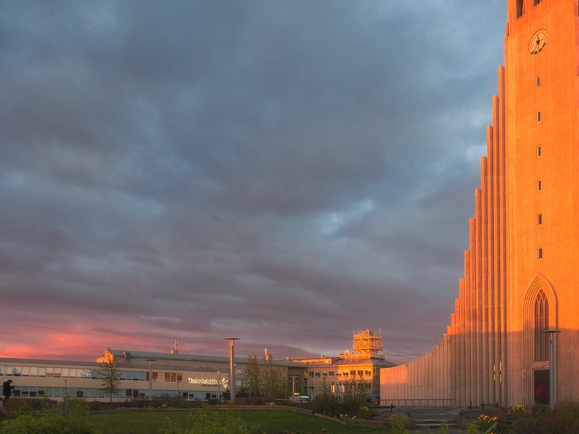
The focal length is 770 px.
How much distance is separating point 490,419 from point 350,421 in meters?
7.11

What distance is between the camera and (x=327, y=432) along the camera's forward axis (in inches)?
880

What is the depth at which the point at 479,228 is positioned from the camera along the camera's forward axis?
5775cm

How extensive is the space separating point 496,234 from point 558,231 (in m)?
6.07

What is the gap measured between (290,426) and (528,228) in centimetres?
3186

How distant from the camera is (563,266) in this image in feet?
166

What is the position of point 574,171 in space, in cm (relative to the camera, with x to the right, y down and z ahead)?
(1955, -306, 5056)

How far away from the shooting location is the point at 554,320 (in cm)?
5072

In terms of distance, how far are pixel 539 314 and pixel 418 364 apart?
12.0 m

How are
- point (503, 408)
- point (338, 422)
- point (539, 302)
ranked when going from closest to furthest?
point (338, 422) < point (503, 408) < point (539, 302)

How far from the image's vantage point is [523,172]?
2163 inches

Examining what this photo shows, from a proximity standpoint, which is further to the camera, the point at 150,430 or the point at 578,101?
the point at 578,101

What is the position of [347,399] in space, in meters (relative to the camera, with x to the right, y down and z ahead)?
(2.87, 8.83, 37.48)

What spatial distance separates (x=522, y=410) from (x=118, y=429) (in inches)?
518

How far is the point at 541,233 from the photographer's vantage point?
52965mm

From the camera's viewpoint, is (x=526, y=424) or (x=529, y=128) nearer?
(x=526, y=424)

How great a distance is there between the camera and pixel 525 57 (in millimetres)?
56717

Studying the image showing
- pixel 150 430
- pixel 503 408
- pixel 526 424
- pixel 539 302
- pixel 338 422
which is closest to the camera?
pixel 526 424

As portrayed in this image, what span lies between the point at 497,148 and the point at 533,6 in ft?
37.9

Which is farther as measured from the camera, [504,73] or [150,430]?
[504,73]

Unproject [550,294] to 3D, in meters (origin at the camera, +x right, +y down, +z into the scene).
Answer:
(17.97, 5.38, 51.33)

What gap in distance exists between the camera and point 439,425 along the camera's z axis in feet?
123

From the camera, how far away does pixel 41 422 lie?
12.6m
